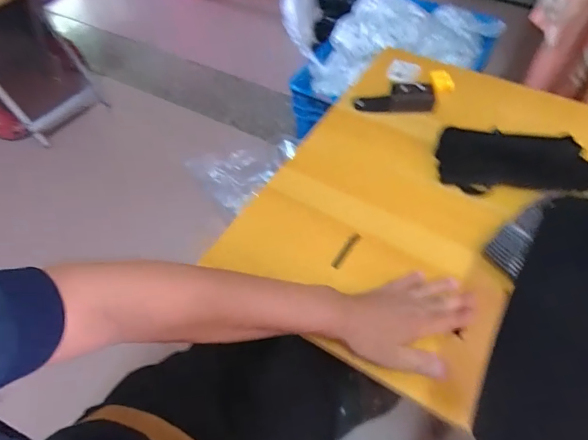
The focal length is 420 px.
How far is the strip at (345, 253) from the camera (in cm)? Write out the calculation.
Endpoints: (357, 233), (333, 267)
Physical span ≈ 5.6 cm
Apparent span = √((357 - 333)² + (267 - 233)²) = 42 px
Depth = focal length · physical span / apparent span = 420 · 5.6 / 42 = 56.0 cm
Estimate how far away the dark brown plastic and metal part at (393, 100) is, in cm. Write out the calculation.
Endpoints: (353, 100), (435, 99)
Physical span ≈ 13.8 cm
Apparent span = √((435 - 353)² + (100 - 99)²) = 82 px
Depth = focal length · physical span / apparent span = 420 · 13.8 / 82 = 70.7 cm
